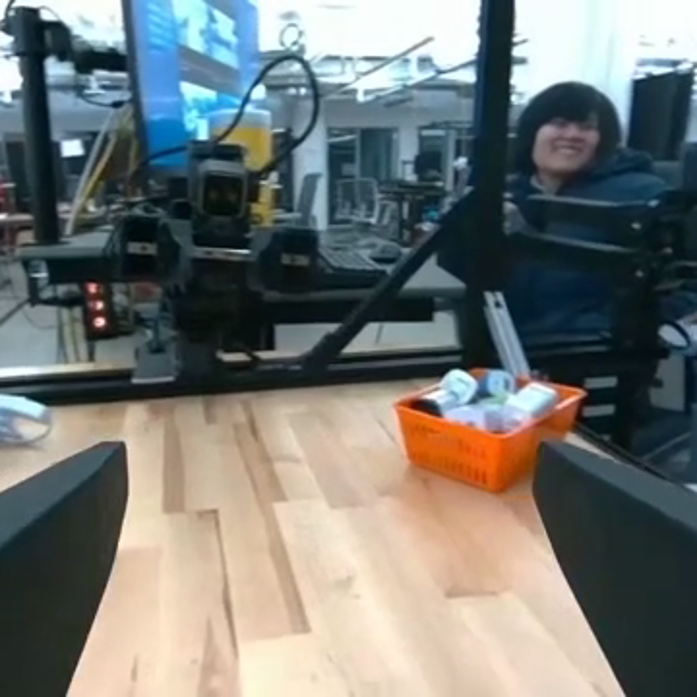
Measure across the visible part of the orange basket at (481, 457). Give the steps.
True span ≈ 14.5 cm
Edges: (403, 442), (565, 434)
Span in the image = √((565 - 403)² + (442 - 434)²) = 162 px
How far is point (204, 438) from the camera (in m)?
0.64
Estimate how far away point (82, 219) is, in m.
1.28
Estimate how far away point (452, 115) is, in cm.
416.3
